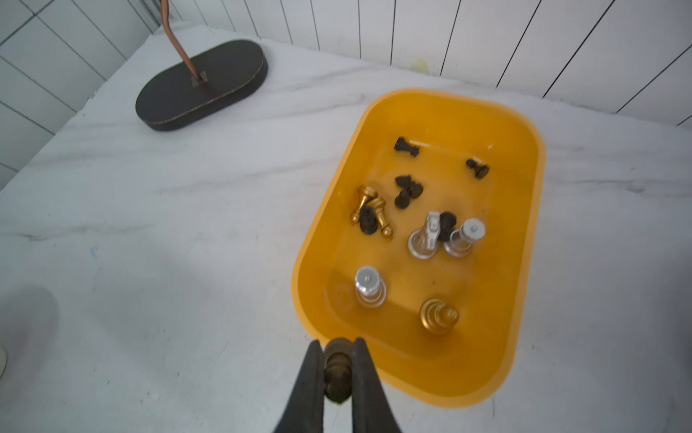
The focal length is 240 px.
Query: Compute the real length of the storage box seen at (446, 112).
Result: 24.7 centimetres
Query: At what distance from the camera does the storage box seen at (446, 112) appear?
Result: 25.5 centimetres
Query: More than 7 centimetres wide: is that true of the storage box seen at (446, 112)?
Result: yes
